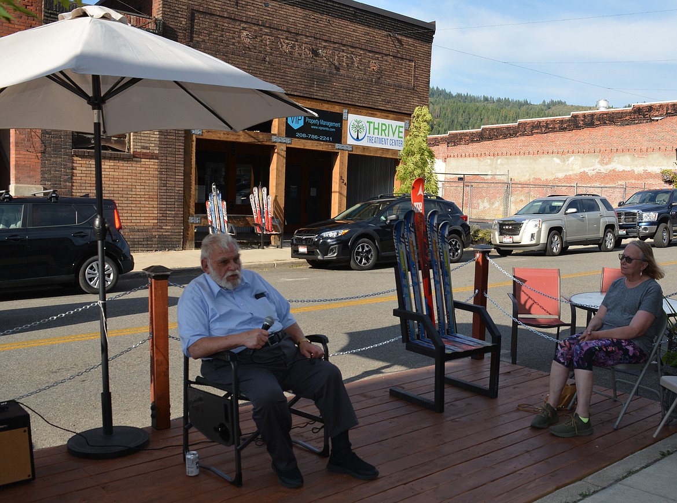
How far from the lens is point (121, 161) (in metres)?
17.0

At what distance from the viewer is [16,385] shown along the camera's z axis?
6297 mm

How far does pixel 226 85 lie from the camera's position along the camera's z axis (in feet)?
13.4

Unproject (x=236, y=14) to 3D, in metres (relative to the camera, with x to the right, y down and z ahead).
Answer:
(-2.88, -6.70, 18.77)

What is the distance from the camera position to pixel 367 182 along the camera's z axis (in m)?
25.2

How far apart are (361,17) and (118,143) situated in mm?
9312

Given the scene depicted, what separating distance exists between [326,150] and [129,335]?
1418cm

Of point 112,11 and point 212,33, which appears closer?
point 112,11

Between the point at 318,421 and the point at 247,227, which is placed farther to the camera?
the point at 247,227

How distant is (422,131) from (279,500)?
18.9 m

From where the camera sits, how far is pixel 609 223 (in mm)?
21094

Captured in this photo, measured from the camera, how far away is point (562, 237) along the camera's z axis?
1972 centimetres

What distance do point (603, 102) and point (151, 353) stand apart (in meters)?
47.9

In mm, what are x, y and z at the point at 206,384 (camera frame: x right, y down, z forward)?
(-841, 847, 4234)

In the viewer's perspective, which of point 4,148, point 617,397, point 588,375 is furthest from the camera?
point 4,148

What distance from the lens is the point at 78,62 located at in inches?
141

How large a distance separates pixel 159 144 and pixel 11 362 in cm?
1128

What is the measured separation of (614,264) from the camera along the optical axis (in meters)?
17.5

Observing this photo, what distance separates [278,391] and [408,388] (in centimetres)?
224

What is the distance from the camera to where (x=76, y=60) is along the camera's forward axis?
11.8ft

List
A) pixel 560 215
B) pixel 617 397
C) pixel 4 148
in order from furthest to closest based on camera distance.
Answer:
1. pixel 560 215
2. pixel 4 148
3. pixel 617 397

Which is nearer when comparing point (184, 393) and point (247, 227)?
point (184, 393)

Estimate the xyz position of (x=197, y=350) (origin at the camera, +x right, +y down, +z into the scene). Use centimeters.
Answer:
(-88, 62, 414)
